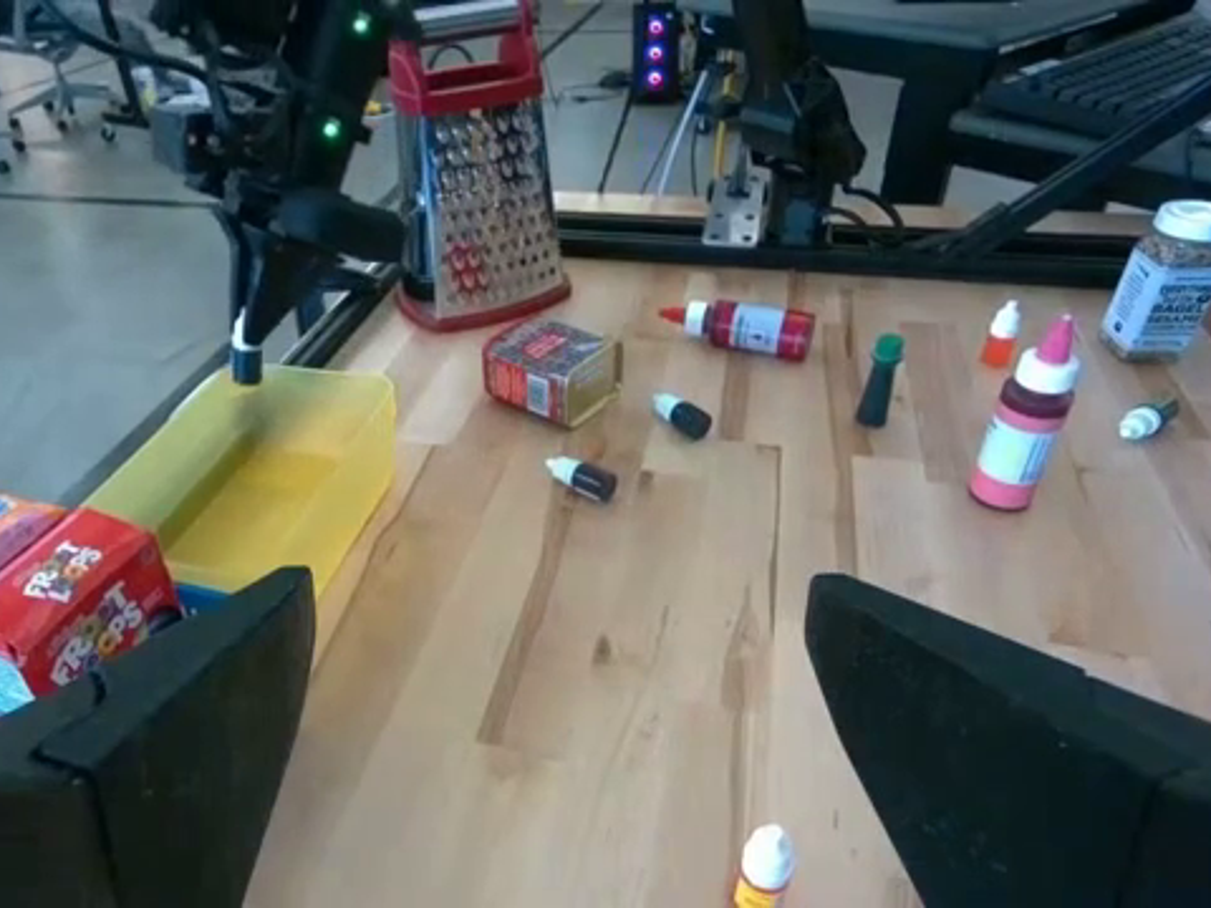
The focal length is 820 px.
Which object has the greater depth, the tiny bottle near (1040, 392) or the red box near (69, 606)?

The tiny bottle lies farther out.

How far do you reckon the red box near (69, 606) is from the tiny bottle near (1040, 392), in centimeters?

About 43.8 cm, straight-line.

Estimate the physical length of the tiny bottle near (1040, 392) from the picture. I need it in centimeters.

Probably 10.0 cm.

